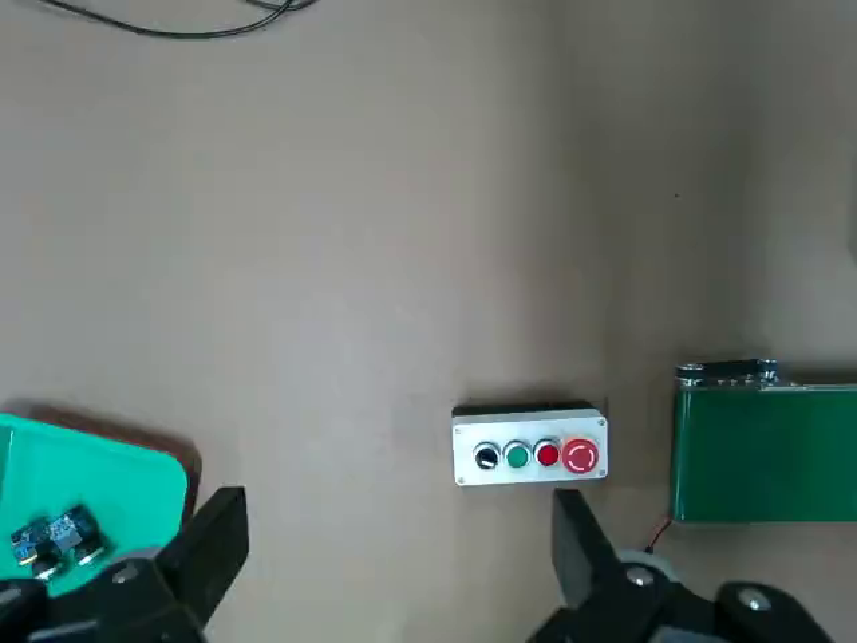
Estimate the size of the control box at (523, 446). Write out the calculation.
Real size ≈ 16.9 cm
Edge pixels: (453, 447), (607, 445)
Size in pixels = √((607 - 453)² + (447 - 445)²) = 154 px
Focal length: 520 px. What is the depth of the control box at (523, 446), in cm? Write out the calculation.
Depth = focal length × real size / size in pixels = 520 × 16.9 / 154 = 57.1 cm
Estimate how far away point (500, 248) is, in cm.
61.0
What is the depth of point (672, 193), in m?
0.596
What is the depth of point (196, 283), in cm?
62.7
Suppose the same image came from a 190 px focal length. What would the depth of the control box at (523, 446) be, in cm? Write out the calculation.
Depth = focal length × real size / size in pixels = 190 × 16.9 / 154 = 20.9 cm
